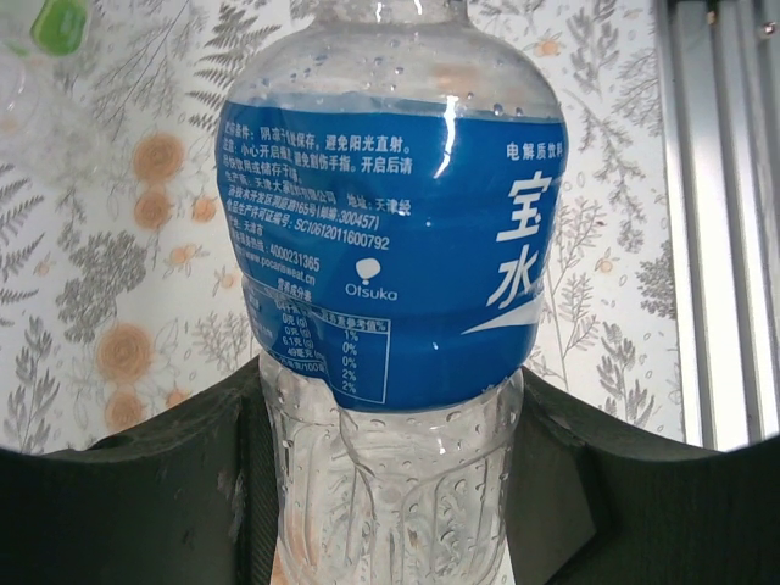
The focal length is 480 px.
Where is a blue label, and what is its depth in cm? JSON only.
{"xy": [391, 234], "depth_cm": 6.4}
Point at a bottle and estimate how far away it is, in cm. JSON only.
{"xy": [391, 140], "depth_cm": 6.0}
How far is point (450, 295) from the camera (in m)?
0.068
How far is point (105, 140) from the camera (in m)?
0.364
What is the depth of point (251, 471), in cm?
9.8
